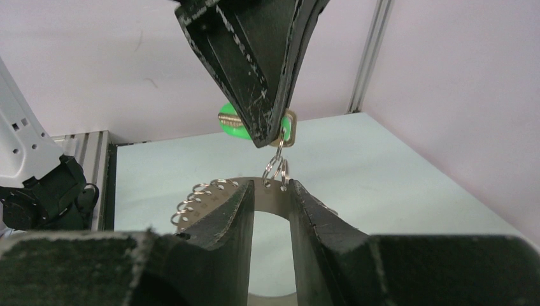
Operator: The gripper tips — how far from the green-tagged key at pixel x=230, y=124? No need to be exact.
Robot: about 0.05 m
